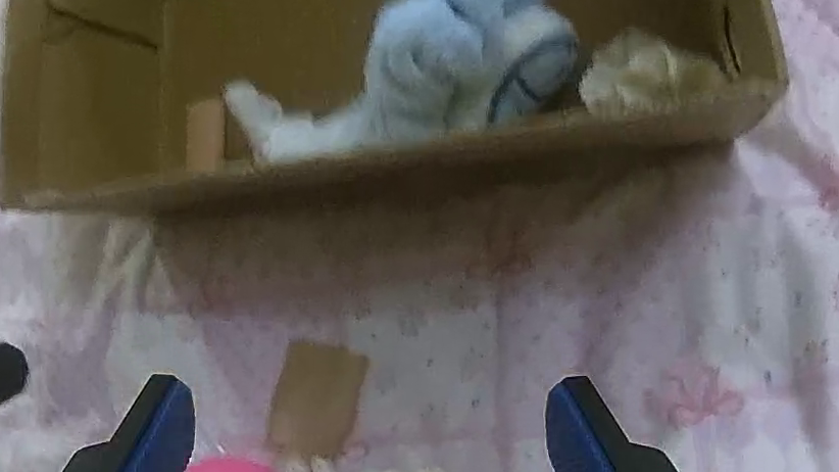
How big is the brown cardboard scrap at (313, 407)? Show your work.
Actual size ~ 4.6 cm
Edges: (301, 460), (329, 344)
Size in the image = sqrt((329 - 301)**2 + (460 - 344)**2) = 119 px
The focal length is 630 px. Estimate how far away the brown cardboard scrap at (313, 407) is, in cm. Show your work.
Depth = focal length * actual size / size in the image = 630 * 4.6 / 119 = 24.4 cm
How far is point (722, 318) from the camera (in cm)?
17.7
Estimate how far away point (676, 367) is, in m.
0.178
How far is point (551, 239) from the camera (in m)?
0.217
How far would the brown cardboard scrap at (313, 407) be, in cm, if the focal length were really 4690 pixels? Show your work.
Depth = focal length * actual size / size in the image = 4690 * 4.6 / 119 = 181.3 cm
